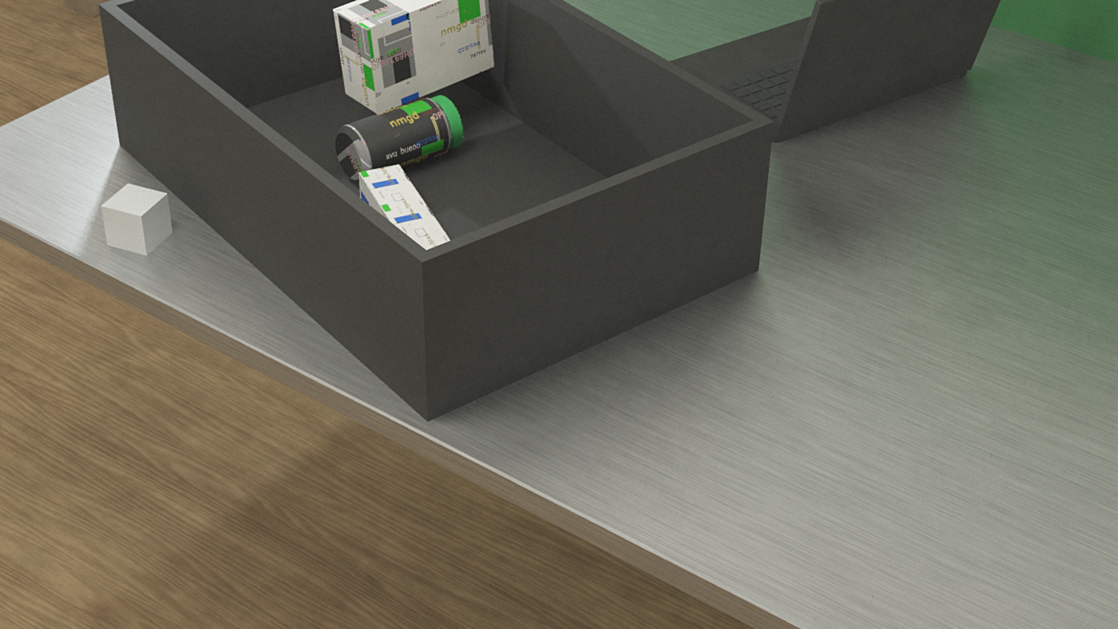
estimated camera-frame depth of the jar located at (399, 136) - 1.84 m
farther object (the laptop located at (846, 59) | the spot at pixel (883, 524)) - the laptop located at (846, 59)
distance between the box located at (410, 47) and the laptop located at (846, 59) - 0.48 m
